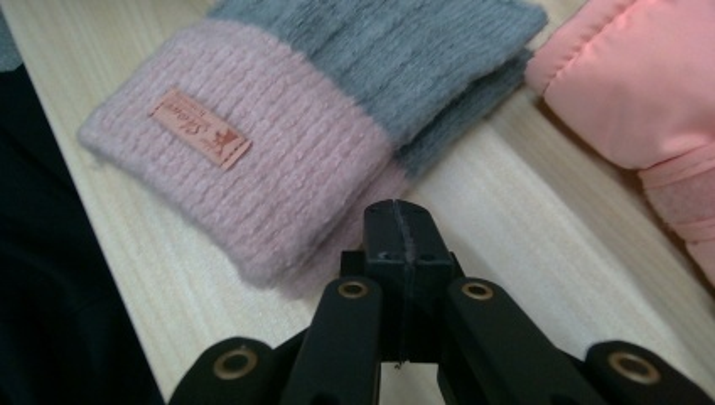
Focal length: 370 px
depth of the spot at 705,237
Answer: 8.9 centimeters.
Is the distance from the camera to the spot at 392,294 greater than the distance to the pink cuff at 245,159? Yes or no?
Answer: No.
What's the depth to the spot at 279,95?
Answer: 9.9 centimeters.
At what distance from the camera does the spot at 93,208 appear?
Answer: 13.9 centimeters.
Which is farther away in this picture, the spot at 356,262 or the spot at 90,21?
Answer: The spot at 90,21.
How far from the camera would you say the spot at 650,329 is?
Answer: 10.3 centimeters.
